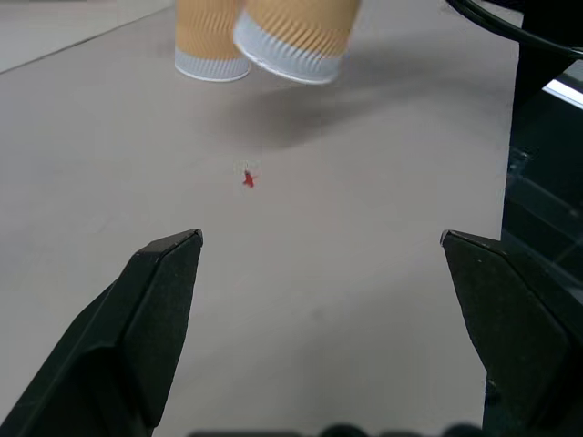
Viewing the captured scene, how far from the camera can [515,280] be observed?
72 mm

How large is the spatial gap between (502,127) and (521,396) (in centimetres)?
32.6

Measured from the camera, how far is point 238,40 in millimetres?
210

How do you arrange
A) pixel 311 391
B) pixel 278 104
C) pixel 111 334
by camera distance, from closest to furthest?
pixel 111 334 < pixel 311 391 < pixel 278 104

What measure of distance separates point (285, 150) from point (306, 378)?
159mm

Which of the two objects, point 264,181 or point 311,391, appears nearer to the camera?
point 311,391

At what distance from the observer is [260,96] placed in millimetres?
301

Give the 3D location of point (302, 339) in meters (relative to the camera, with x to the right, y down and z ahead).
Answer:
(0.005, 0.055, 0.167)

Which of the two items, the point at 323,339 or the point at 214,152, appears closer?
the point at 323,339

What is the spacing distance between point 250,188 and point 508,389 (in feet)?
0.595

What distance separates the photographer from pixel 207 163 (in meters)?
0.240

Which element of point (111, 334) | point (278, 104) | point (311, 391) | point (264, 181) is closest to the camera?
point (111, 334)

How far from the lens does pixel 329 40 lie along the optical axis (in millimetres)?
209

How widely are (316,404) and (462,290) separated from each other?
8.5 centimetres

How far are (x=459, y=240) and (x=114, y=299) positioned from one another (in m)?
0.082

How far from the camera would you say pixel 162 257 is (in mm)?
76

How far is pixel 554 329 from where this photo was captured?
62mm

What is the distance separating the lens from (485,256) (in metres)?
0.083

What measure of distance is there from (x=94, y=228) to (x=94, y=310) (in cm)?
14.9

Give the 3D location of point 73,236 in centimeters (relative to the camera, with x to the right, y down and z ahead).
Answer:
(-11.5, 0.9, 18.9)

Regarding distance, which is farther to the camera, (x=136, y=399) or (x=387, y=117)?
(x=387, y=117)

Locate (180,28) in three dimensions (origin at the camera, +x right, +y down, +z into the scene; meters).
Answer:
(-0.091, -0.156, 0.292)

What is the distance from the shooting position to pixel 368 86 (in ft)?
1.107
